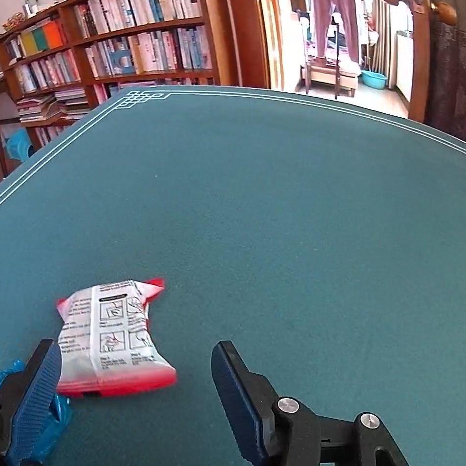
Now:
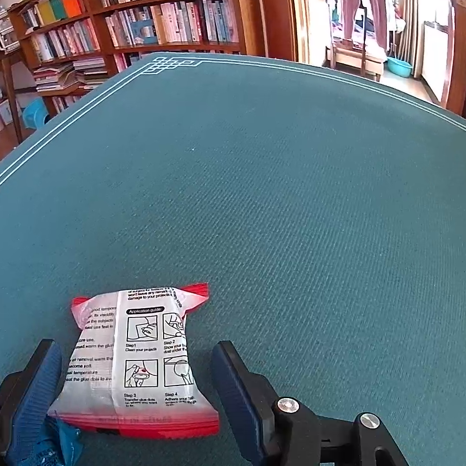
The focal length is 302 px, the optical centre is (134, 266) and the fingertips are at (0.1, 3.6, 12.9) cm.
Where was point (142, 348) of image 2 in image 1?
[111, 324]
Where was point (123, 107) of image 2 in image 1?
[100, 139]
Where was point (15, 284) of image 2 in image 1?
[8, 292]
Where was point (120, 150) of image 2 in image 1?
[95, 178]
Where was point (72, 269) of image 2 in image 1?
[56, 276]
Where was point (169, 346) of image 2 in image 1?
[132, 320]
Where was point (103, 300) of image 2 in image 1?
[81, 294]
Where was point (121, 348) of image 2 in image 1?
[96, 325]
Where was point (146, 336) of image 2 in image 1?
[114, 315]
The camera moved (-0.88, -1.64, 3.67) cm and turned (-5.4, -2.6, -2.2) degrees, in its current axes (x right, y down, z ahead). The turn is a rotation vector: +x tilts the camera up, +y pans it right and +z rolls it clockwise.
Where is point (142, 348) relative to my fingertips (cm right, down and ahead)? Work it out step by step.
Match in image 1: (111, 324)
Lens distortion: small
With the camera's turn undone = (111, 324) rotated by (5.4, 2.6, 2.2) degrees = (123, 294)
Parallax in y = 294 - 348 = -54 px
Pixels from centre = 294 - 266 = 28 px
Depth = (focal length * move down - pixels from centre * move ahead) / parallax = (302 * (-1.64) - 28 * 3.67) / (-54) = (-495.28 - 102.76) / (-54) = -598.04 / (-54) = 11.1 cm
Right of the camera = (x - centre x) * depth / focal length = (142 - 134) * 11.1 / 302 = 0.3 cm
Down from the camera = (y - centre y) * depth / focal length = (348 - 266) * 11.1 / 302 = 3.0 cm
From the fingertips = (right, down, depth) - fingertips = (0.3, 3.0, 11.1) - (0.1, 3.6, 12.9) = (0.2, -0.6, -1.8) cm
Is that point where the fingertips would close? yes
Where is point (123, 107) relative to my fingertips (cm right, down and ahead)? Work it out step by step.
Match in image 1: (100, 139)
Lens distortion: too large to triangulate
Depth by eye ~ 29.7 cm
Right of the camera ~ -1.2 cm
Down from the camera ~ -17.3 cm
From the fingertips = (right, down, depth) - fingertips = (-1.2, -17.3, 29.7) - (0.1, 3.6, 12.9) = (-1.3, -20.9, 16.8) cm
Is that point where the fingertips would close? no
